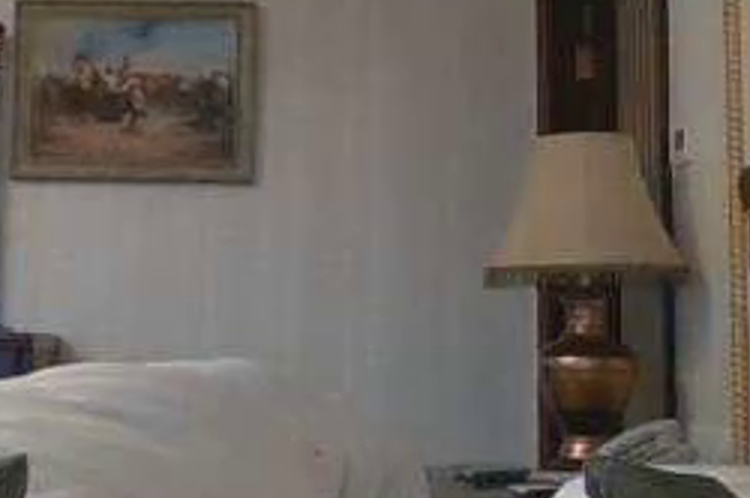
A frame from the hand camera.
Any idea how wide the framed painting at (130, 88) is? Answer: approx. 2.5 feet
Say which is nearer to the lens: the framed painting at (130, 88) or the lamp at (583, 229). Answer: the lamp
